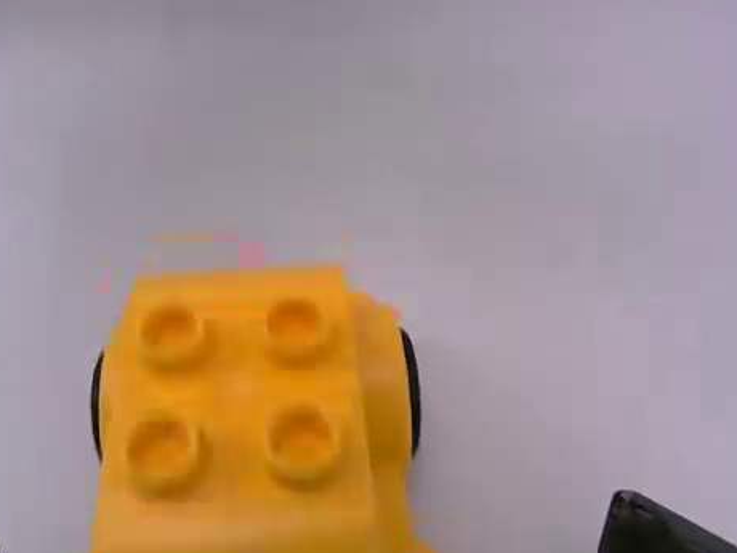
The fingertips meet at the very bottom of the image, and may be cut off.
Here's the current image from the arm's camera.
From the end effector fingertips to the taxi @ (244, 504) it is 2 cm.
